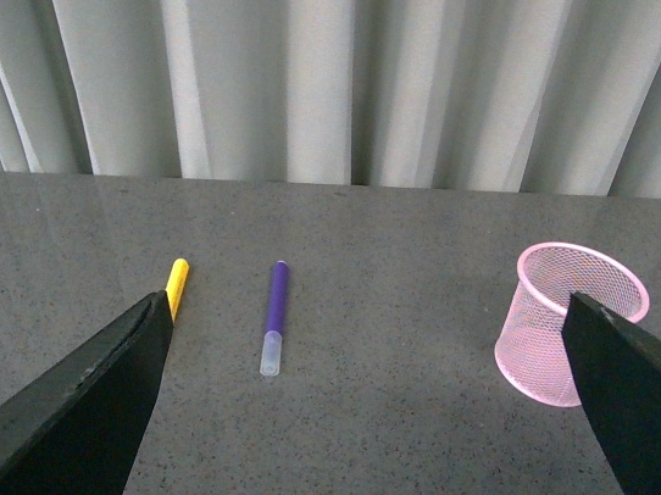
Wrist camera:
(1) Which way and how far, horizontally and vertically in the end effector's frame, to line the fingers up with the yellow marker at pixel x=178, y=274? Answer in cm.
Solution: 14.5 centimeters to the left; 22.3 centimeters down
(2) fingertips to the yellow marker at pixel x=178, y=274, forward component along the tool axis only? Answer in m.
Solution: 0.302 meters
